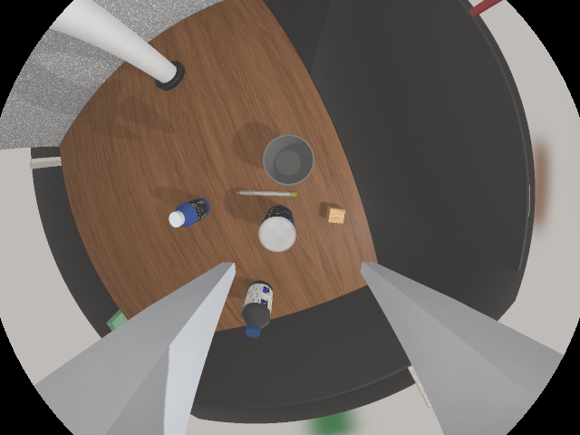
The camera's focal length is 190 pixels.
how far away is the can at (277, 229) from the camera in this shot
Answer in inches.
about 12.8 in
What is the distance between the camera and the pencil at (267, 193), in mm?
about 423 mm
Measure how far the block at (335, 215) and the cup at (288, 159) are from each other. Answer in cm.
about 16.2 cm
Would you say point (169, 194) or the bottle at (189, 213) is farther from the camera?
point (169, 194)
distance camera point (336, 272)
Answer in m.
about 0.484 m
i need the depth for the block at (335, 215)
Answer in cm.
about 41.8 cm
